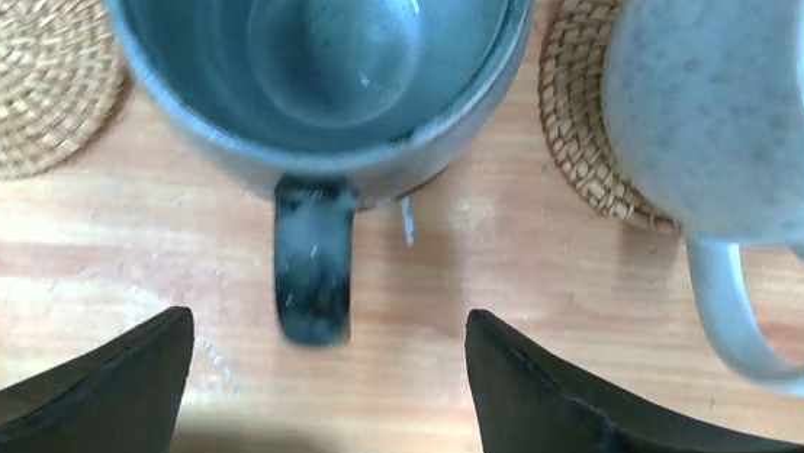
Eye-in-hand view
Q1. Tell me the gap between the fingertips and the white cup at pixel (719, 95). A rough figure will do.
A1. 10cm

Q2. Would the hand remain short of the tan coaster at pixel (588, 124) following a 10cm forward move along its axis? Return a boolean.
A2. false

Q3. How far forward until the jaws are level with the grey cup at pixel (312, 22)? A rough figure will do.
A3. 10cm

